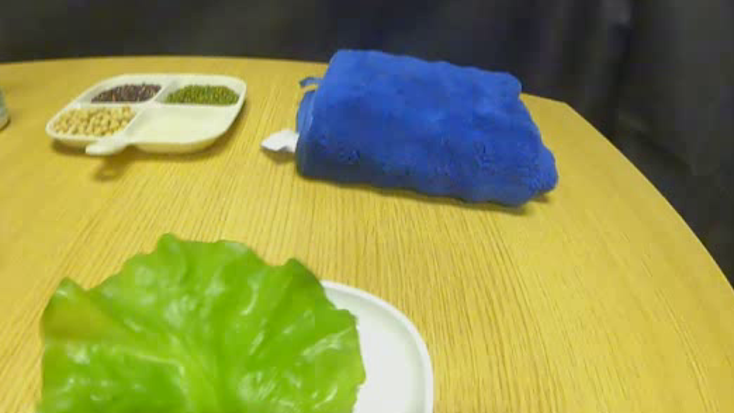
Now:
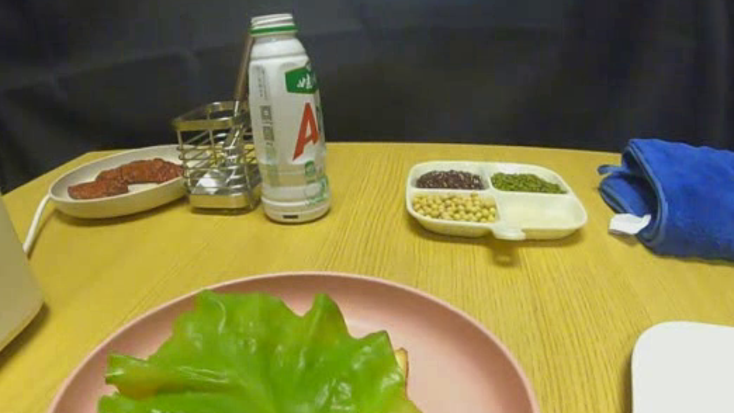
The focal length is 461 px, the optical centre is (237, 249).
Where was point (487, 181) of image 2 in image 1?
[160, 94]
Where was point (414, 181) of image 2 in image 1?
[88, 97]
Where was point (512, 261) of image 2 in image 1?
[114, 176]
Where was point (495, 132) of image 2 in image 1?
[253, 49]
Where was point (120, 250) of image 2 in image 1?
out of view
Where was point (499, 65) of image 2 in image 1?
out of view
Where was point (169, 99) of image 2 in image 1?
out of view
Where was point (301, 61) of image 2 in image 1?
out of view
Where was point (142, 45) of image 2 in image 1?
out of view
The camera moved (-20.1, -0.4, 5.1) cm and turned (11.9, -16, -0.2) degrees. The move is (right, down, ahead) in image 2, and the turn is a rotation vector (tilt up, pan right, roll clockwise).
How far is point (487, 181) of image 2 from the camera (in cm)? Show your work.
Match in image 1: (160, 94)
Lens distortion: too large to triangulate
Estimated depth ≈ 39.9 cm
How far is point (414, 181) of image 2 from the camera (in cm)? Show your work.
Match in image 1: (88, 97)
Lens distortion: too large to triangulate
Estimated depth ≈ 42.7 cm
